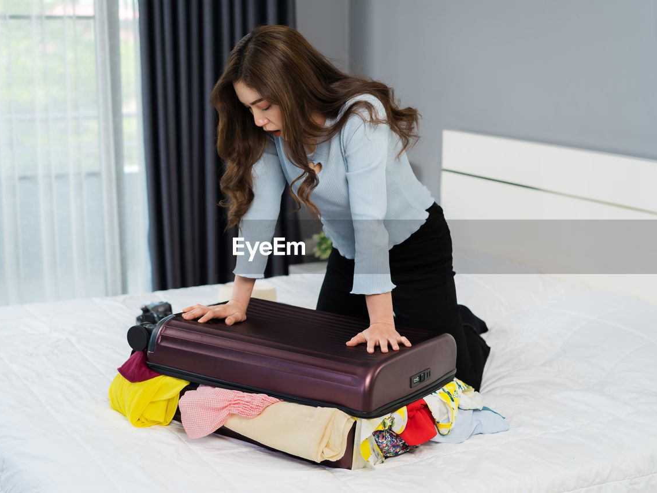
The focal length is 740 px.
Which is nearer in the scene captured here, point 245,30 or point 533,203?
point 533,203

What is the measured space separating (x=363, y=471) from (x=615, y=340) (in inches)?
39.3

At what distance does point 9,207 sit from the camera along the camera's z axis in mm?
3298

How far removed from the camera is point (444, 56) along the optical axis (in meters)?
3.34

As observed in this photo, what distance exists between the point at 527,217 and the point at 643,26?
30.6 inches

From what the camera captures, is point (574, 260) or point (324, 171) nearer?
point (324, 171)

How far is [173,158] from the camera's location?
140 inches

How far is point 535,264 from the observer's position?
9.34 ft

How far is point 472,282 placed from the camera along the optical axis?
8.63ft

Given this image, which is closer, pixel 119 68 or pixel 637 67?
pixel 637 67

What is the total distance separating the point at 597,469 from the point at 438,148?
2106mm

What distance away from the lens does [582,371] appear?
6.78 ft

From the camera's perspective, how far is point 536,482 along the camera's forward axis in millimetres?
1482

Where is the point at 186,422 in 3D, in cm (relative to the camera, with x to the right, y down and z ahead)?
(-30, 38, 158)

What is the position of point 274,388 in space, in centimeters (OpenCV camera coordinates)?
(-11, 29, 154)

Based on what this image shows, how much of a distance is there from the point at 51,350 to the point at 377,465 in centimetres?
109

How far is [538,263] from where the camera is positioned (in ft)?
9.30

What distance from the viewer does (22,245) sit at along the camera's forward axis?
11.1ft

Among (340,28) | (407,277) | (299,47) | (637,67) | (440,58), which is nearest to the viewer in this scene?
(299,47)

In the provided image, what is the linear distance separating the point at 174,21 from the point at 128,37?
0.77 ft

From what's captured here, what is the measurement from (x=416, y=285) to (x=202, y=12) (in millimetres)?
2248

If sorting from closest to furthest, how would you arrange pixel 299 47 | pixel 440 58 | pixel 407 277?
pixel 299 47 → pixel 407 277 → pixel 440 58

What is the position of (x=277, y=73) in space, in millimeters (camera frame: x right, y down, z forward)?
(-106, -357, 1527)
